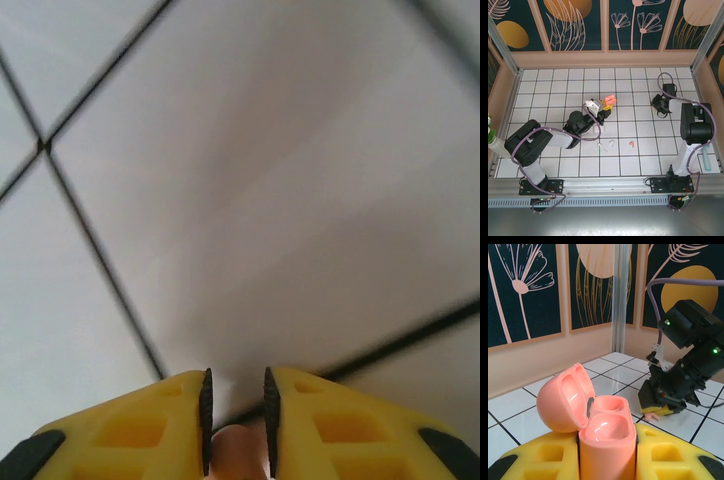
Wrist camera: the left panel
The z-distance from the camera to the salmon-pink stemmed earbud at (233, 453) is 4 inches.
